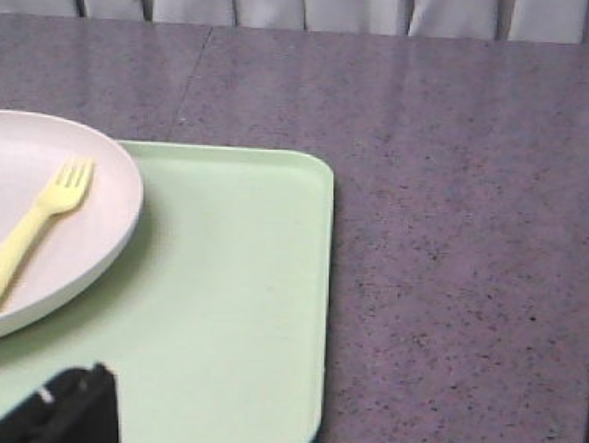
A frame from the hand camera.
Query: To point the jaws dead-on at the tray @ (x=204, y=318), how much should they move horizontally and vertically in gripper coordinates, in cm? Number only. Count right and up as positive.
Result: [-7.3, -12.6]
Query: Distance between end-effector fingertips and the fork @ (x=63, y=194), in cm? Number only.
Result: 40.9
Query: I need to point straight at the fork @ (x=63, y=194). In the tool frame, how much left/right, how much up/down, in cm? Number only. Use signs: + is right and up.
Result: [-17.6, -9.2]
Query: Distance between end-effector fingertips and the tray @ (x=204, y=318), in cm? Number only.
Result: 29.7
